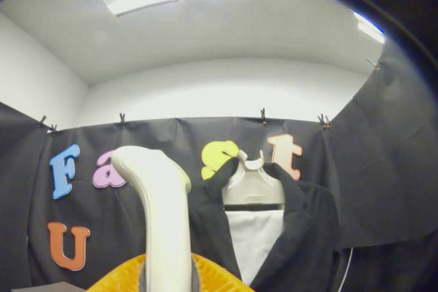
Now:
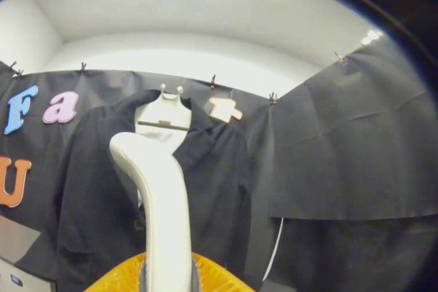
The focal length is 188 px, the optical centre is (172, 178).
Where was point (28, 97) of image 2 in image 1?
[70, 158]
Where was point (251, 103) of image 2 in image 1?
[306, 132]
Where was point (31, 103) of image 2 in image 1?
[76, 164]
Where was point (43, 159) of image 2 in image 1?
[102, 225]
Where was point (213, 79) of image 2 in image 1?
[263, 113]
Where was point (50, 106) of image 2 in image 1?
[98, 168]
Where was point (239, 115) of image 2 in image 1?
[299, 150]
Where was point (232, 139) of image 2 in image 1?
[324, 207]
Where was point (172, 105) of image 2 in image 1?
[258, 177]
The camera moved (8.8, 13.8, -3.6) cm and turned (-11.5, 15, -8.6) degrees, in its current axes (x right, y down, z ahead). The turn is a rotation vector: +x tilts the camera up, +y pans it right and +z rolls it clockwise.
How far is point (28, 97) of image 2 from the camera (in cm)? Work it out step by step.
Same point in image 1: (70, 158)
Lens distortion: too large to triangulate
Depth by eye ≈ 75.3 cm
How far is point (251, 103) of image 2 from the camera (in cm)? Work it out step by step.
Same point in image 1: (306, 132)
Lens distortion: too large to triangulate
Depth by eye ≈ 94.6 cm
